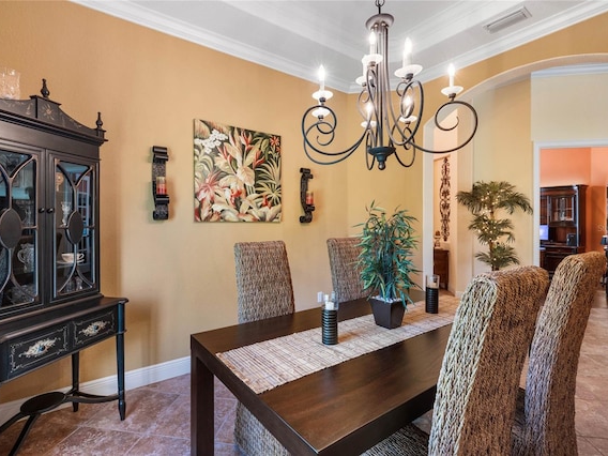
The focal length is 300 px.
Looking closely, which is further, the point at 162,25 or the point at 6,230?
the point at 162,25

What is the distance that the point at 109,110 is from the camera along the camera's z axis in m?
2.22

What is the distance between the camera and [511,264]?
14.5ft

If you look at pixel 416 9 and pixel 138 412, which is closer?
pixel 138 412

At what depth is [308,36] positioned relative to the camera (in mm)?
2731

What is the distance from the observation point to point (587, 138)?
14.0ft

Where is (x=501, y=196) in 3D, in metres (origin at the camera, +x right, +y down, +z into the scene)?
(2.89, -0.47, 4.51)

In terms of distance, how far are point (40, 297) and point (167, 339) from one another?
43.6 inches

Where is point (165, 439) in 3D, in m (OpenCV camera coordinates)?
(-0.85, 1.29, 1.79)

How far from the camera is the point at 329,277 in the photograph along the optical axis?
3604 mm

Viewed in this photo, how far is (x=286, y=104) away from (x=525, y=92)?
374 cm

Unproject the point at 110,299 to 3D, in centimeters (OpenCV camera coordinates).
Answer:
(-130, 48, 197)

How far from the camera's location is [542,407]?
1.17m

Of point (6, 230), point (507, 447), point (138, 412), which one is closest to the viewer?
point (507, 447)

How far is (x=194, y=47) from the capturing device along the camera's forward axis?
2.62 m

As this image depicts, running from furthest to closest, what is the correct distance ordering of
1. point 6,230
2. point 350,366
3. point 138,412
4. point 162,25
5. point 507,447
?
1. point 162,25
2. point 138,412
3. point 6,230
4. point 350,366
5. point 507,447

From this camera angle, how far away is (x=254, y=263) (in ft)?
6.07

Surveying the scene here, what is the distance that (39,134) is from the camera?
1600mm

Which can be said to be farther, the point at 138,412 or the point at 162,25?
the point at 162,25

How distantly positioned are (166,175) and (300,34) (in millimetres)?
1717

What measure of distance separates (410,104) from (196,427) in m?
2.17

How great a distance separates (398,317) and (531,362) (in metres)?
0.55

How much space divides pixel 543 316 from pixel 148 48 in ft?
10.1
